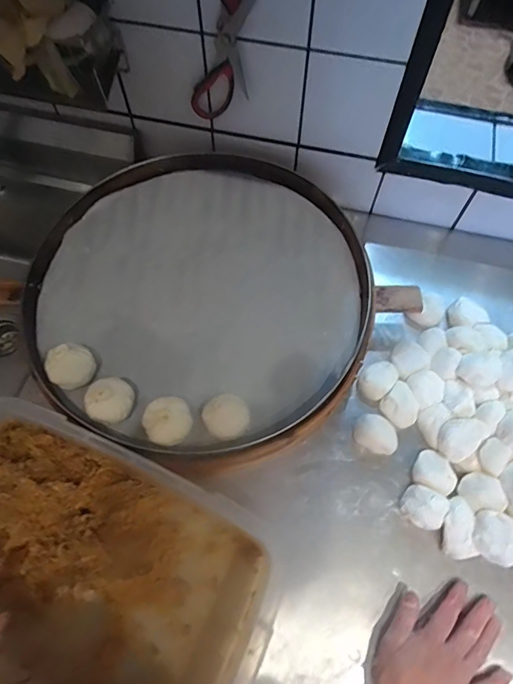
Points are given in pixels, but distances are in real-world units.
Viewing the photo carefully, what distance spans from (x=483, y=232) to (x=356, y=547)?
58.8 centimetres

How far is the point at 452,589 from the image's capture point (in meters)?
0.506

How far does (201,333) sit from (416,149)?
457 millimetres

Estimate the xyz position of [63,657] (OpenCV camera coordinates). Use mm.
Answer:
(-227, 372, 490)

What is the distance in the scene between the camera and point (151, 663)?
1.616 feet

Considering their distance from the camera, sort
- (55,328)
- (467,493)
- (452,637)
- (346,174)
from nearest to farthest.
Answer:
(452,637), (467,493), (55,328), (346,174)

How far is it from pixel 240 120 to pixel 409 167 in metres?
0.286

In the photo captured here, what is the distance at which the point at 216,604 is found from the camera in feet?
1.695

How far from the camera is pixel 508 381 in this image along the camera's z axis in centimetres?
59.6

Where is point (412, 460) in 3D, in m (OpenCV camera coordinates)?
(0.218, 0.166, 0.582)

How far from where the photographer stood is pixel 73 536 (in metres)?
0.478

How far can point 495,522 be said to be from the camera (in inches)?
20.32

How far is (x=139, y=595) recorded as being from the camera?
1.674ft

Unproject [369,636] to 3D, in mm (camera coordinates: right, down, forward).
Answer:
(135, 353, 498)

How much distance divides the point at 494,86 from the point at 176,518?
2.632 m

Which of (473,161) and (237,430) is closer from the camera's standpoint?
(237,430)

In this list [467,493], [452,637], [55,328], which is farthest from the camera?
[55,328]

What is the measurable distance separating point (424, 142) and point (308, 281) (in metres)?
0.302

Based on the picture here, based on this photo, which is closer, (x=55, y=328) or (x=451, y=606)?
(x=451, y=606)

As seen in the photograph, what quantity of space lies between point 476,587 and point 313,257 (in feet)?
1.642

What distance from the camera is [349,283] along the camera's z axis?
62.4 centimetres

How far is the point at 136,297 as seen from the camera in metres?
0.621

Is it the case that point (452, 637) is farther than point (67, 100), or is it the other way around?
point (67, 100)
